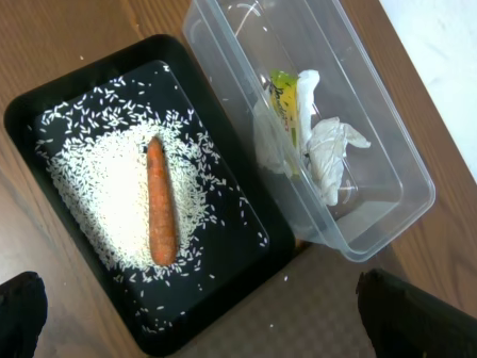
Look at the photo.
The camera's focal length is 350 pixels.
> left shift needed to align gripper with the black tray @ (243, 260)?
no
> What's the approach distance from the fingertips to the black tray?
approx. 230 millimeters
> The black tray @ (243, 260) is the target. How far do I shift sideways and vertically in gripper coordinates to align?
right by 49 millimeters, down by 191 millimeters
